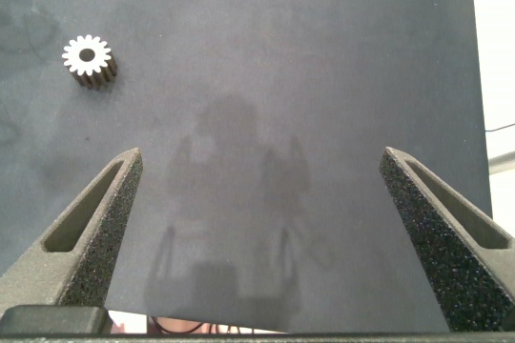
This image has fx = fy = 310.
Can the hand, opened 3 inches, get around the gear seen at (90,63)?
A: Yes
B: No
Answer: A
Please report the distance between the lens and the gear seen at (90,63).
A: 5 inches
B: 11 inches
Answer: B
